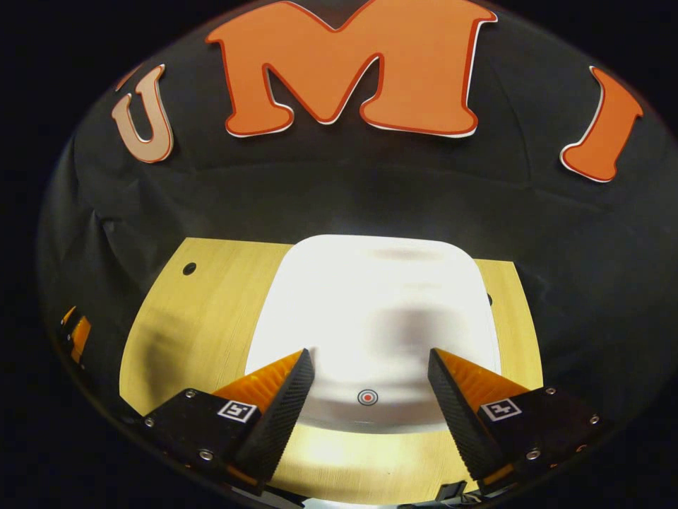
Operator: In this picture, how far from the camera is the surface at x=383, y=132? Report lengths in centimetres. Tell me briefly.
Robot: 26.1 centimetres, roughly.
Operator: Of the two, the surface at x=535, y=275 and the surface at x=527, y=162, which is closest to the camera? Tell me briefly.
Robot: That would be the surface at x=527, y=162.
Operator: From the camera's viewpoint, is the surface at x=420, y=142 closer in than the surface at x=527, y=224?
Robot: yes
